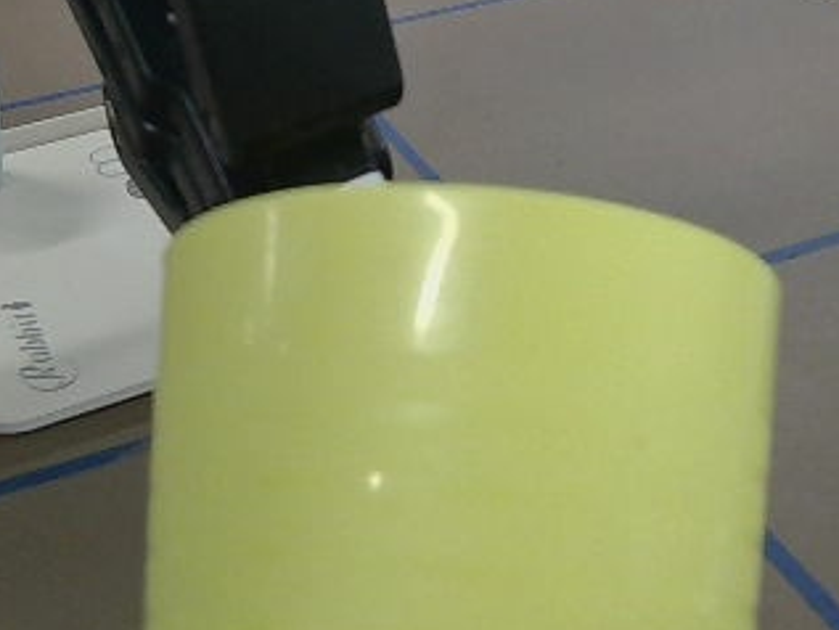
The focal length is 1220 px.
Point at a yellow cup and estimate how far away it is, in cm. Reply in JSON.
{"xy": [461, 416], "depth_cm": 9.1}
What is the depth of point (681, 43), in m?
0.91
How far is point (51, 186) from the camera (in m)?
0.80
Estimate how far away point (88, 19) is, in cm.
29.2
